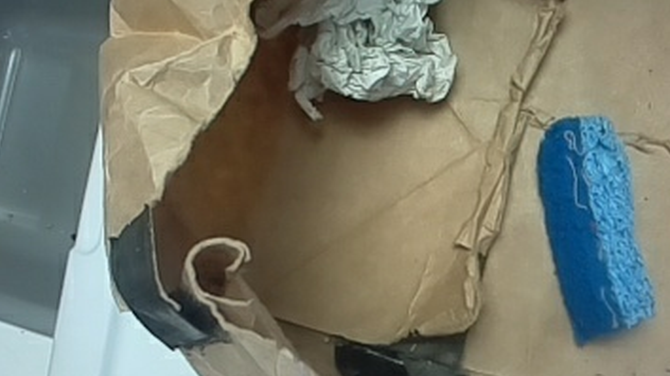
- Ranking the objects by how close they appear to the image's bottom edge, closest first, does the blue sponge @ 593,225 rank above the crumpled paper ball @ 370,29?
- yes
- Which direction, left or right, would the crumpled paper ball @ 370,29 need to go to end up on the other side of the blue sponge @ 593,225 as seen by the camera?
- right
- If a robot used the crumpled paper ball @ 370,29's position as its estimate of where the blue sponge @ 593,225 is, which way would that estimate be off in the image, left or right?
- left
